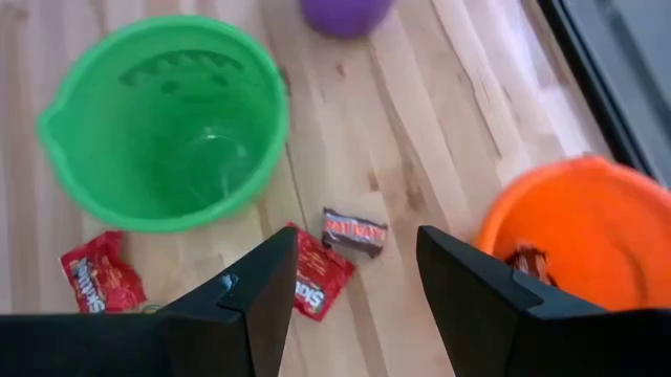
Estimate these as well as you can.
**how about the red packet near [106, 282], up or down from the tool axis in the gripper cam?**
Move down in the image.

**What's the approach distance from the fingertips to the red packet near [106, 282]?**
Around 17.1 cm to go.

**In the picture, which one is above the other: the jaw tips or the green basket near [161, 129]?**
In the picture, the green basket near [161, 129] is above the jaw tips.

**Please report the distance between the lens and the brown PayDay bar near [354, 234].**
I'd estimate 33.5 cm.

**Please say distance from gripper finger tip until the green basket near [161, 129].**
roughly 30.3 cm

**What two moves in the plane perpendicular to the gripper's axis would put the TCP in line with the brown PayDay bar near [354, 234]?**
Move the gripper 0.9 cm to the right and 10.6 cm down.

